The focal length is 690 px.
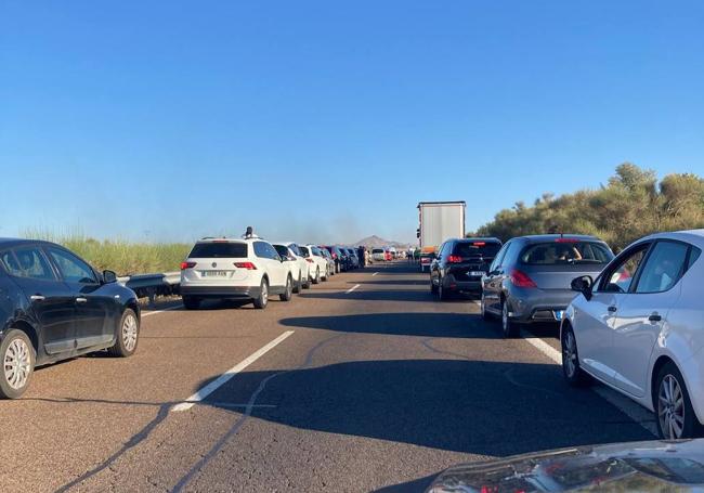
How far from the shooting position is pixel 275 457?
5230mm

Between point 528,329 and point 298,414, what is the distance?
6835mm

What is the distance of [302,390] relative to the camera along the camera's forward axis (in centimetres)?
756

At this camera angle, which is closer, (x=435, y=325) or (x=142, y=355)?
(x=142, y=355)

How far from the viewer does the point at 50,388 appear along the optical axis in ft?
25.1

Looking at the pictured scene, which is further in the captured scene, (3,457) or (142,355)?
(142,355)

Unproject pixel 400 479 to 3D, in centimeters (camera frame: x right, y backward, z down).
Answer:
(33, -472, 160)

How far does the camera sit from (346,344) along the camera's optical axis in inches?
431

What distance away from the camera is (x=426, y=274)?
3684 centimetres

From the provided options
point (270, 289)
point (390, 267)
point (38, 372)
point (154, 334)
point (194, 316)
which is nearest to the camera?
point (38, 372)

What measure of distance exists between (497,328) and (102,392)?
7352mm

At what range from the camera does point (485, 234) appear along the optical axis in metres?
63.0

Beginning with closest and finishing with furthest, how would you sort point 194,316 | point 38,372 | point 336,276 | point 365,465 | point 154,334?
point 365,465 → point 38,372 → point 154,334 → point 194,316 → point 336,276

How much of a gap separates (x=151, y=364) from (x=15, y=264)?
7.79ft

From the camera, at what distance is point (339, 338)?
11.6m

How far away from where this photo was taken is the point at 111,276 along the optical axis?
940 centimetres

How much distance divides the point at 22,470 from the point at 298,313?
37.0ft

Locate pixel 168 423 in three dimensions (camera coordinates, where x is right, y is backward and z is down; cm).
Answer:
(-166, -622, 160)

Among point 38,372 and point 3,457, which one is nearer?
point 3,457

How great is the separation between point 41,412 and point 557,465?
17.5 ft

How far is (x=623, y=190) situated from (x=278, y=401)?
30405mm

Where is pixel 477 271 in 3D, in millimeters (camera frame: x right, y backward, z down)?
(3232, -17750, 644)

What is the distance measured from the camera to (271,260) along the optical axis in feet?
60.5
